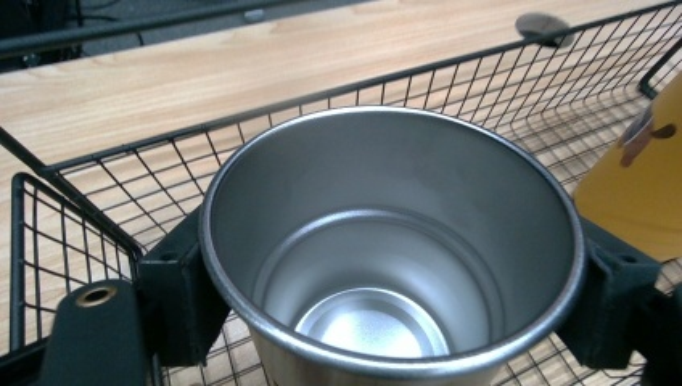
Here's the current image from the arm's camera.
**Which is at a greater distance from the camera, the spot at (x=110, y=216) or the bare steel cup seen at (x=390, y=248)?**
the spot at (x=110, y=216)

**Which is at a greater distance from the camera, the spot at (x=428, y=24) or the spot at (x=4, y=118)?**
the spot at (x=428, y=24)

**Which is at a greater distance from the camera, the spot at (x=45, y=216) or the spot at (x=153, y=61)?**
the spot at (x=153, y=61)

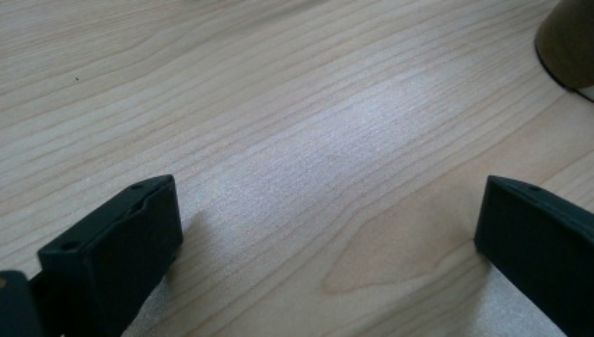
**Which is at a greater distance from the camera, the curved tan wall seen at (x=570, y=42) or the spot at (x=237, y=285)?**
the curved tan wall seen at (x=570, y=42)

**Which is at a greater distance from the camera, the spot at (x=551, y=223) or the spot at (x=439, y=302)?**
the spot at (x=439, y=302)

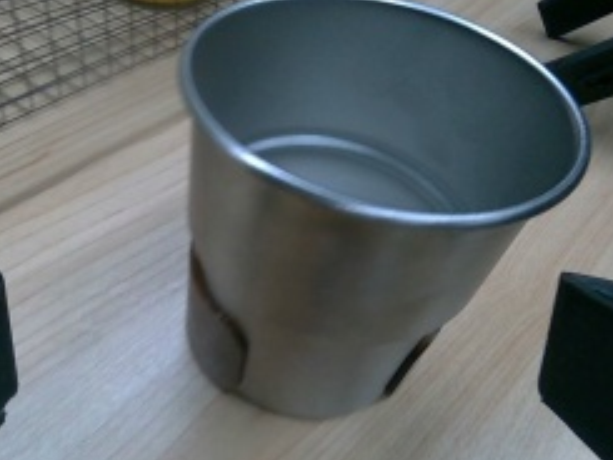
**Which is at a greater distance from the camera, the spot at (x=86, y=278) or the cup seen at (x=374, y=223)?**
the spot at (x=86, y=278)

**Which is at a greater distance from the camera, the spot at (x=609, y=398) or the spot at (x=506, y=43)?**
the spot at (x=506, y=43)

